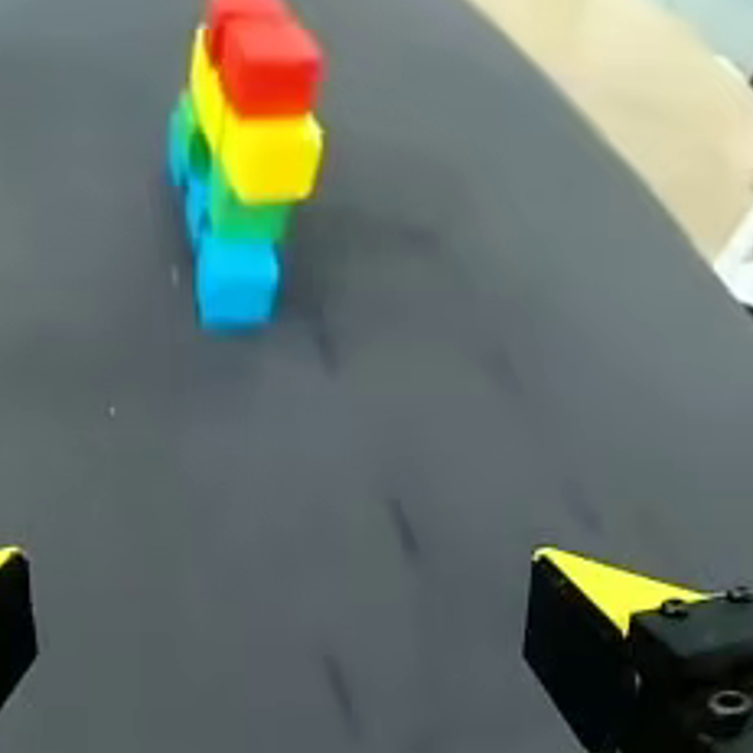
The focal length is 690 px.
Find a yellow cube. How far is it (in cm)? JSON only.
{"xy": [272, 154], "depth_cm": 25.7}
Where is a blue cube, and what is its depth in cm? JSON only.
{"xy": [236, 268], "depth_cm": 28.8}
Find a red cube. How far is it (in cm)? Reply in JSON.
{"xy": [272, 57], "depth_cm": 23.6}
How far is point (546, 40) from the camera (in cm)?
252.0
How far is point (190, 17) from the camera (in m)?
0.49
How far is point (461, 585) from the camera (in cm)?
24.5
